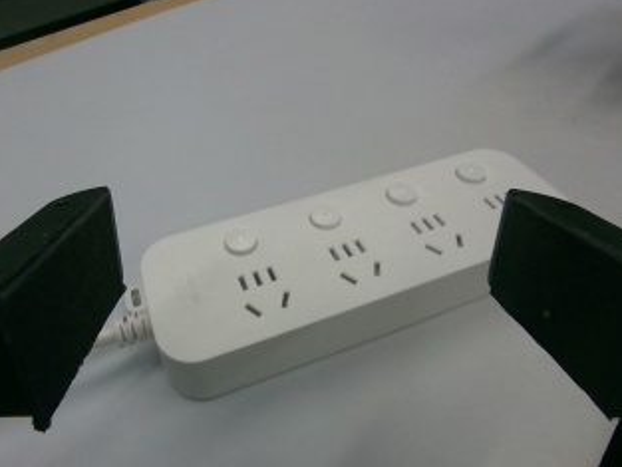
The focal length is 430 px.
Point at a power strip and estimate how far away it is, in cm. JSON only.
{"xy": [299, 279], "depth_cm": 17.9}
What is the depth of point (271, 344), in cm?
16.4
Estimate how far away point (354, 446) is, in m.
0.159
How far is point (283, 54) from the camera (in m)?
0.409
